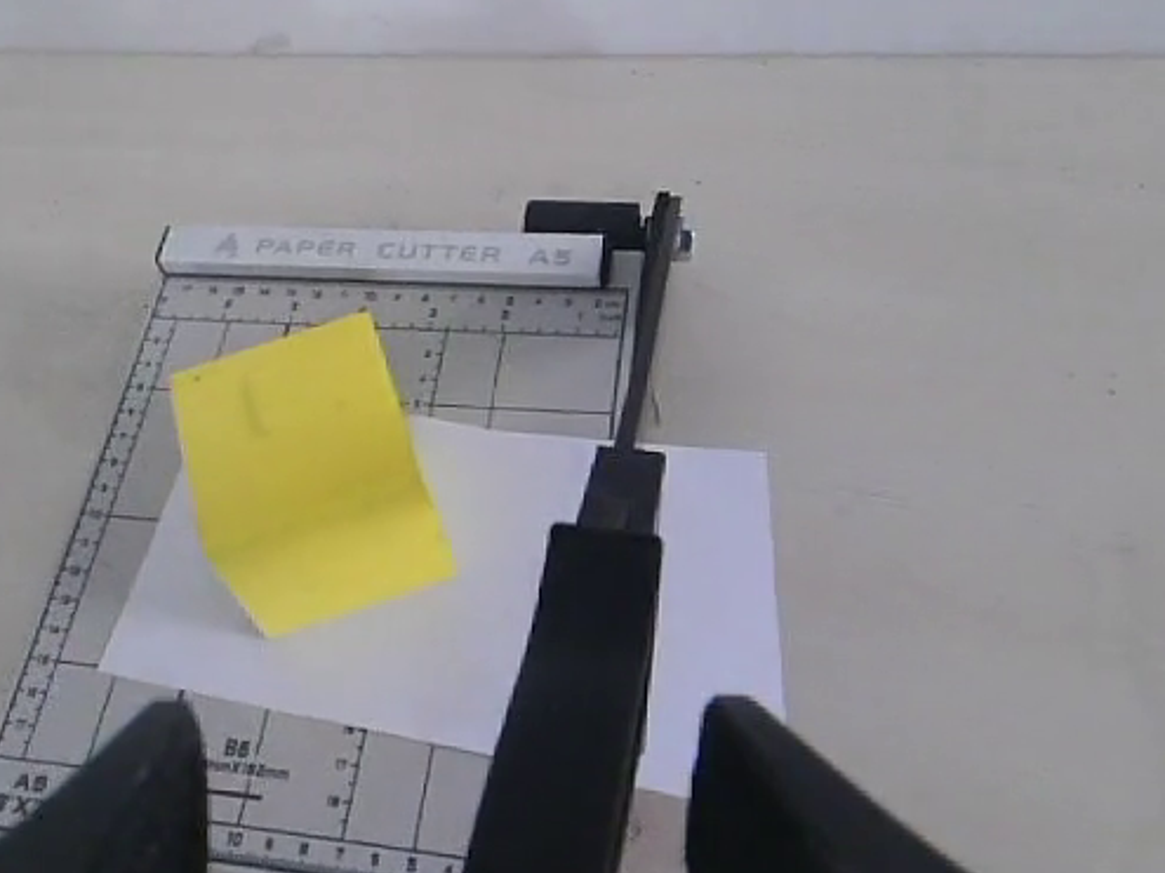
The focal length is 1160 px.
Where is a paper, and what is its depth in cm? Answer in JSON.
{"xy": [318, 521], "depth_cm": 29.7}
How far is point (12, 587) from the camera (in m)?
0.41
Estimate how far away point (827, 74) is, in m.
0.47
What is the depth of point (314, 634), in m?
0.34
